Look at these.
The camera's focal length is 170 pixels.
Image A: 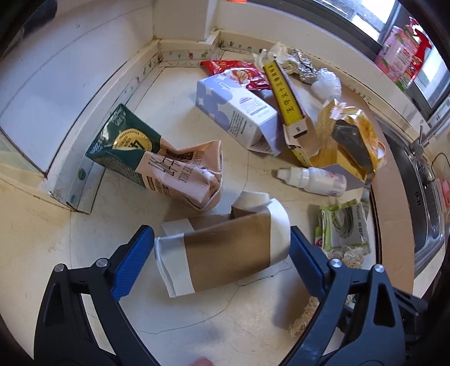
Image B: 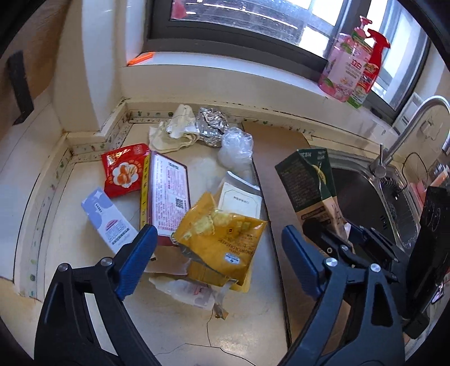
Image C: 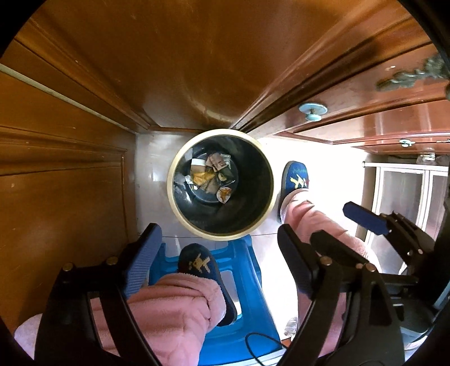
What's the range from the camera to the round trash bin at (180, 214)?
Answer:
34.7 cm, roughly.
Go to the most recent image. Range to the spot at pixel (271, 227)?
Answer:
Looks like 65.5 cm.
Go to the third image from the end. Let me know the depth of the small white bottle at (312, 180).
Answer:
Roughly 13.9 cm.
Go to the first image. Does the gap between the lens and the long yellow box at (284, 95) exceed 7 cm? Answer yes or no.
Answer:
Yes.
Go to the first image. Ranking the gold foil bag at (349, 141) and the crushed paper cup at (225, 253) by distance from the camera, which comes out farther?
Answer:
I'd go with the gold foil bag.
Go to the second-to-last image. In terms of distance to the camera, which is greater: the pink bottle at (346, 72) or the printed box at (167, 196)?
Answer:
The pink bottle, by depth.
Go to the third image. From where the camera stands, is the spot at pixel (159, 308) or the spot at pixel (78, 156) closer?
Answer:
It looks like the spot at pixel (159, 308) is nearer.
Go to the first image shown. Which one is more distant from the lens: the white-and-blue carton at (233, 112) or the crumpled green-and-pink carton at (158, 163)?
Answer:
That's the white-and-blue carton.
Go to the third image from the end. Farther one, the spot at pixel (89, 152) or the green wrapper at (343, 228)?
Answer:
The green wrapper at (343, 228), I'd say.
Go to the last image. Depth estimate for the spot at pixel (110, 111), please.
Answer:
That's 25.3 cm.
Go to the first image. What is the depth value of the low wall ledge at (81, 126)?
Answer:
It's 11.0 cm away.
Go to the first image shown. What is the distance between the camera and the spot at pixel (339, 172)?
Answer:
The depth is 13.6 cm.
